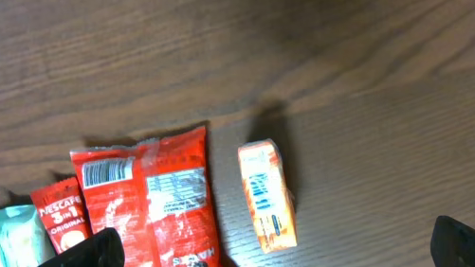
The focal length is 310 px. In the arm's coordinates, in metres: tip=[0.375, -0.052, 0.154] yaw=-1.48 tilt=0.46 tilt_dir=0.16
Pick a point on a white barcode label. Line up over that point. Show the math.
White barcode label: at (104, 171)
Going straight down, the gripper lands at: (275, 193)
Gap right in the picture ≈ -0.131 m
Gap up in the picture ≈ 0.012 m
Picture right, in the arm's axes = (cos(yaw), sin(yaw)) = (cos(-1.48), sin(-1.48)) = (0.091, -0.996)
Picture up, in the arm's axes = (-sin(yaw), cos(yaw)) = (0.996, 0.091)
Move = gap right × picture right + gap up × picture up = -0.131 × (0.091, -0.996) + 0.012 × (0.996, 0.091) = (0.000, 0.132) m
Goal = tip + move = (0.375, -0.052) + (0.000, 0.132) = (0.375, 0.080) m
Length of the move = √(0.000² + 0.132²) = 0.132 m
Lined up to begin with (within 0.02 m)? 0.132 ≥ 0.02, so no
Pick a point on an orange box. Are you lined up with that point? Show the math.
Orange box: at (264, 186)
Going straight down, the gripper lands at: (275, 193)
Gap right in the picture ≈ -0.007 m
Gap up in the picture ≈ 0.005 m
Picture right, in the arm's axes = (cos(yaw), sin(yaw)) = (cos(-1.48), sin(-1.48)) = (0.091, -0.996)
Picture up, in the arm's axes = (-sin(yaw), cos(yaw)) = (0.996, 0.091)
Move = gap right × picture right + gap up × picture up = -0.007 × (0.091, -0.996) + 0.005 × (0.996, 0.091) = (0.004, 0.007) m
Goal = tip + move = (0.375, -0.052) + (0.004, 0.007) = (0.379, -0.045) m
Length of the move = √(0.004² + 0.007²) = 0.008 m
Lined up (within 0.02 m)? 0.008 < 0.02, so yes
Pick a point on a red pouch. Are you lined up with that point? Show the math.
Red pouch: at (56, 199)
Going straight down, the gripper lands at: (275, 193)
Gap right in the picture ≈ -0.174 m
Gap up in the picture ≈ -0.010 m
Picture right, in the arm's axes = (cos(yaw), sin(yaw)) = (cos(-1.48), sin(-1.48)) = (0.091, -0.996)
Picture up, in the arm's axes = (-sin(yaw), cos(yaw)) = (0.996, 0.091)
Move = gap right × picture right + gap up × picture up = -0.174 × (0.091, -0.996) + (-0.010) × (0.996, 0.091) = (-0.026, 0.172) m
Goal = tip + move = (0.375, -0.052) + (-0.026, 0.172) = (0.349, 0.120) m
Length of the move = √((-0.026)² + 0.172²) = 0.174 m
Lined up (within 0.02 m)? 0.174 ≥ 0.02, so no
